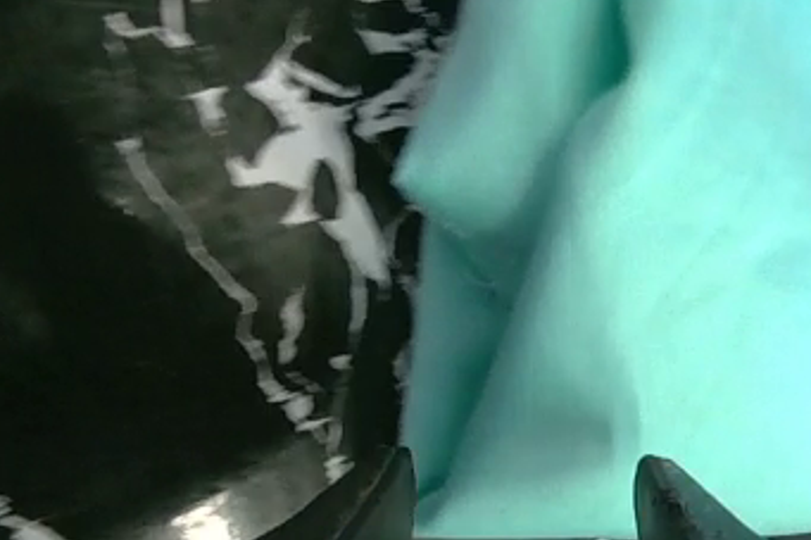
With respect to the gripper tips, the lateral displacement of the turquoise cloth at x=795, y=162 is 5.0 cm to the right.
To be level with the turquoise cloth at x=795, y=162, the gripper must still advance 6.0 cm.
